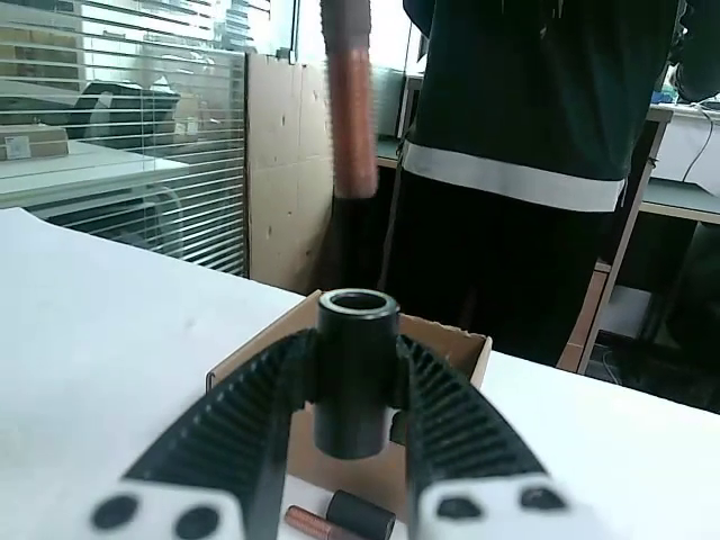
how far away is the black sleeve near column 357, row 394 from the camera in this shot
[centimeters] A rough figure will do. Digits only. 13
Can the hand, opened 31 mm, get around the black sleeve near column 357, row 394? Yes.
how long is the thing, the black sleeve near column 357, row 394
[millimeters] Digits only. 45
